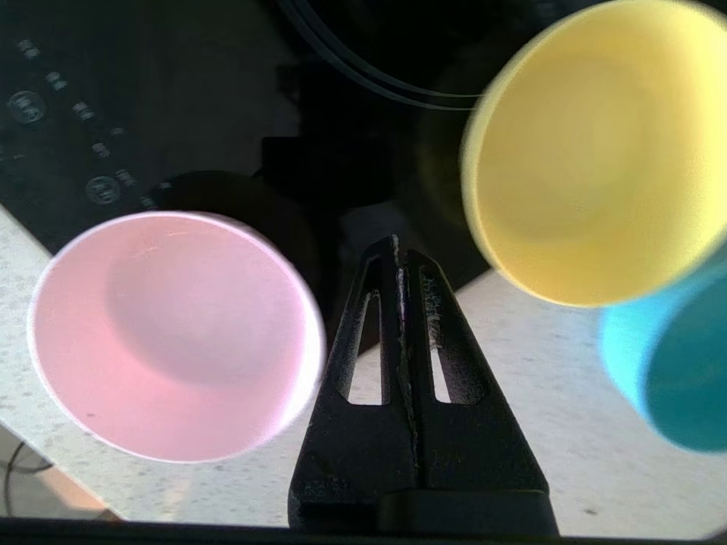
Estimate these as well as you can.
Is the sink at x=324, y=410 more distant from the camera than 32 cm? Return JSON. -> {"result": null}
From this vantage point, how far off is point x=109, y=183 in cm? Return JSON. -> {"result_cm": 22.9}
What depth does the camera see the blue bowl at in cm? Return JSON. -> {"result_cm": 28.7}
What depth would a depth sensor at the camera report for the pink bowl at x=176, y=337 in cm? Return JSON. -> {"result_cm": 25.8}
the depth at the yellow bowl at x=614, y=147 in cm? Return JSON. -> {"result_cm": 23.1}
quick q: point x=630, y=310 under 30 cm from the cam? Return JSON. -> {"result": true}
